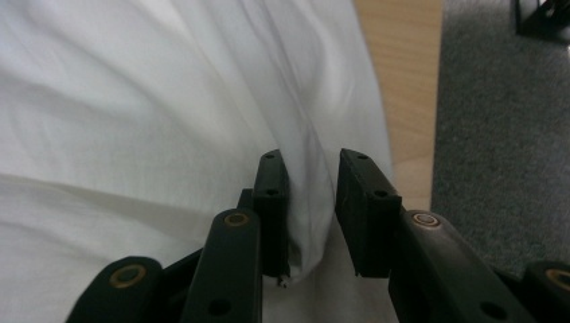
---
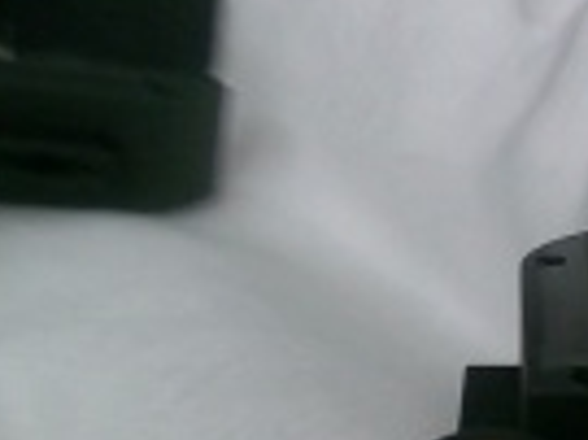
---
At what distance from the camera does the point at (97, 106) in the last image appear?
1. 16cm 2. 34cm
1
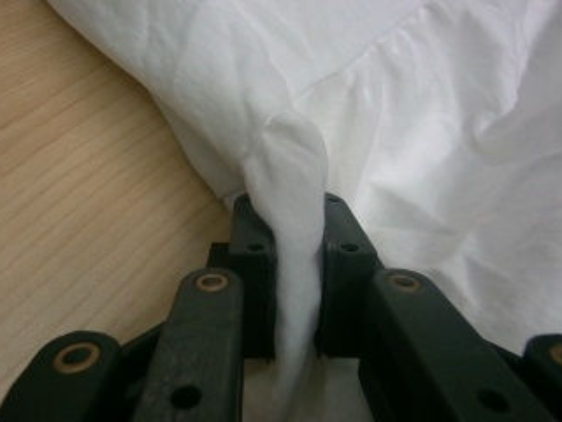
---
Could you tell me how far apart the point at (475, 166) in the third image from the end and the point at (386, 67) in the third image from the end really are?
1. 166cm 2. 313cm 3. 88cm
3
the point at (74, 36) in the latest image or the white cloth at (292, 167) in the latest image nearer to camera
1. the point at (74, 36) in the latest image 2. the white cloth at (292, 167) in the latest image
2
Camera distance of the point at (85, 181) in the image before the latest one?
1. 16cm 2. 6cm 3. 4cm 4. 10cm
1
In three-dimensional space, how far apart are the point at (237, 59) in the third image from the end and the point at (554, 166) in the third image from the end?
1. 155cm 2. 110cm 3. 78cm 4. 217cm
2
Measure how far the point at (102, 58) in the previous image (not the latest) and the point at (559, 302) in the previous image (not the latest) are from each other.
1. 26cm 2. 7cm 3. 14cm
3
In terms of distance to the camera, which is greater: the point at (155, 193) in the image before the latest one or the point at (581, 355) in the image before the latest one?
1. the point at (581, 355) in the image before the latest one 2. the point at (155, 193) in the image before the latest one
2
